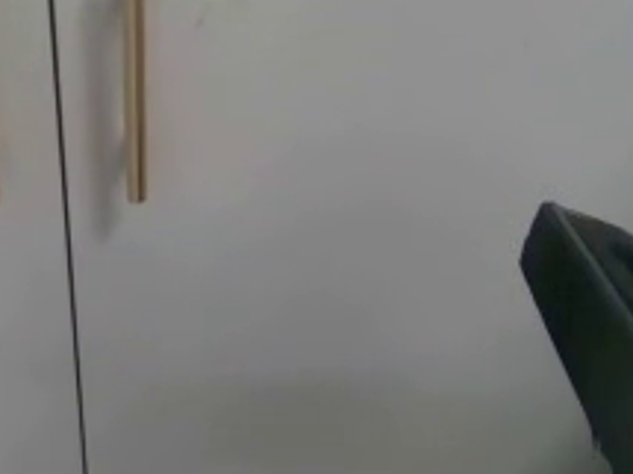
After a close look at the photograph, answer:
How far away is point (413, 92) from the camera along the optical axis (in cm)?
50.9

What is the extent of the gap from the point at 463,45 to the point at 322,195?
107mm

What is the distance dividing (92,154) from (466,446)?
381 millimetres

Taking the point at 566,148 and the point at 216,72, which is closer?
the point at 216,72

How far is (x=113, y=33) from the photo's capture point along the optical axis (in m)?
0.447

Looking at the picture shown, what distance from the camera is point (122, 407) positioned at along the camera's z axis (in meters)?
0.631

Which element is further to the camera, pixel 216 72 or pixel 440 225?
pixel 440 225

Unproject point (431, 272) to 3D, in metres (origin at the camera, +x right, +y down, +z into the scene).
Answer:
(0.064, 0.021, 0.602)

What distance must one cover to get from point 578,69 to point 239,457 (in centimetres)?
34.7

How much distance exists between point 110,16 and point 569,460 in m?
0.505

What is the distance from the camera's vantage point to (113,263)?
544 millimetres

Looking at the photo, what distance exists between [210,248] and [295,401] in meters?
0.159

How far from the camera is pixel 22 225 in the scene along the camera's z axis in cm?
51.1

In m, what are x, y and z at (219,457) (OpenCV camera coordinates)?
(-0.071, 0.158, 0.689)

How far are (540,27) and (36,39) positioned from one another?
9.46 inches

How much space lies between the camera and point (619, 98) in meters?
0.540

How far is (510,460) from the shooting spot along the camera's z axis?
754mm

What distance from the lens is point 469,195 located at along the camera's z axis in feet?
1.853

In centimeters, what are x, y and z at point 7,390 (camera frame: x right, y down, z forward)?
(-19.9, 9.9, 59.7)

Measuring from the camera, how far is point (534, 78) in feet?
1.704
